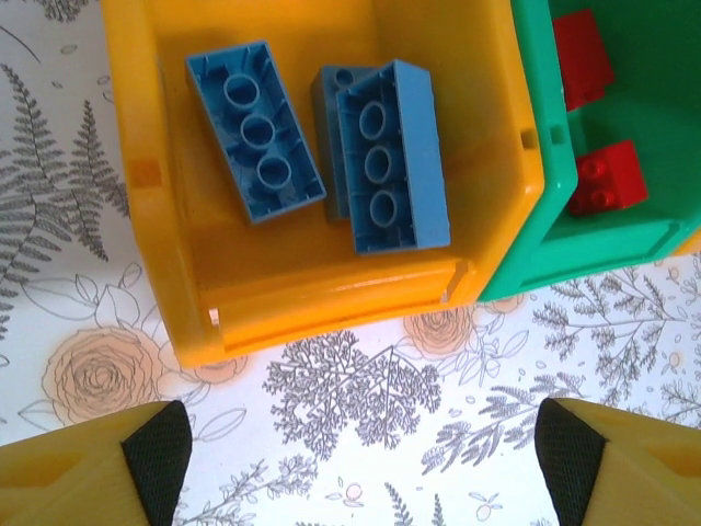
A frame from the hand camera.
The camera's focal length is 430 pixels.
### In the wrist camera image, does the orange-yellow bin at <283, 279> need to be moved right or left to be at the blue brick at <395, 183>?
right

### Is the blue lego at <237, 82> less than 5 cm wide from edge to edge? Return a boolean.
true

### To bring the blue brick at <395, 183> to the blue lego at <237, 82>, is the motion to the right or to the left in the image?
left

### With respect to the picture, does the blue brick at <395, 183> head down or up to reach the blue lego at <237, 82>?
up

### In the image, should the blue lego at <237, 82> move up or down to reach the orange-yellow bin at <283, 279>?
down

